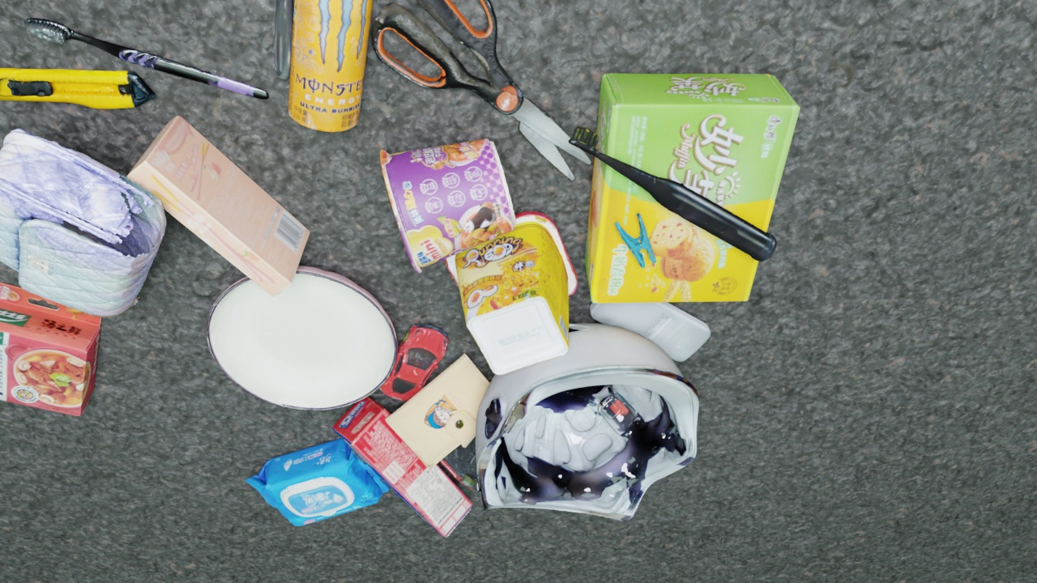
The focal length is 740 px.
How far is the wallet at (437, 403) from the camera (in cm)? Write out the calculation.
Endpoints: (408, 446), (488, 380)
True size ≈ 11.6 cm
Size in pixels = √((488 - 408)² + (446 - 380)²) = 104 px
Depth = focal length × true size / size in pixels = 740 × 11.6 / 104 = 82.5 cm
